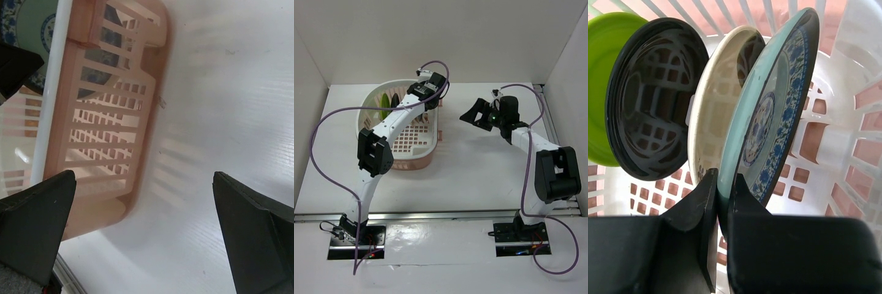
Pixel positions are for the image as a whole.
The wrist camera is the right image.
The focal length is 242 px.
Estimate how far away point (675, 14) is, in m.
0.234
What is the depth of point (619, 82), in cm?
17.3
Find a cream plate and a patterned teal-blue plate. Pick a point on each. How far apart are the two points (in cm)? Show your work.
Cream plate: pixel (718, 104), depth ≈ 17.2 cm
Patterned teal-blue plate: pixel (773, 110), depth ≈ 18.5 cm
Gap across the image ≈ 4.1 cm
Depth gap = 18.5 - 17.2 = 1.3 cm
Distance = √(gap across the image² + depth gap²) = √(4.1² + 1.3²) = 4.3 cm
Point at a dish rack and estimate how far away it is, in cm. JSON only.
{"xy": [871, 92], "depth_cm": 18.6}
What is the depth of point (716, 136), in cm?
18.1
